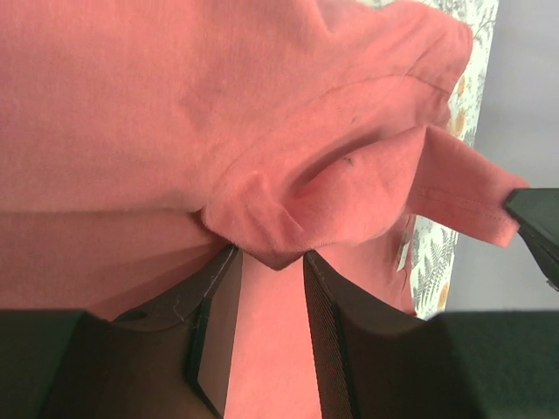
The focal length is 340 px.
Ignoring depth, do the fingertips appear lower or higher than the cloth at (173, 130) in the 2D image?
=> lower
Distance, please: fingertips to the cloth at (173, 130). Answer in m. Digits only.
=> 0.066
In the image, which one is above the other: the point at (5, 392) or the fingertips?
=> the fingertips
